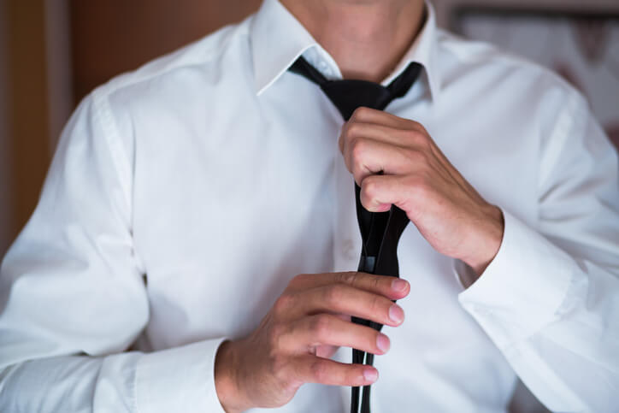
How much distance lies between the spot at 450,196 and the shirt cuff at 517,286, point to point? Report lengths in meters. 0.101 m
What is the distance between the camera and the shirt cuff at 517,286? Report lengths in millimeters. 633 mm
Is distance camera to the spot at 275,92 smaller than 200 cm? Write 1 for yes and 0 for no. 1
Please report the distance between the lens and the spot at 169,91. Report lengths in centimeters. 71.4 cm
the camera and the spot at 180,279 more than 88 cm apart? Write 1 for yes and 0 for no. 0
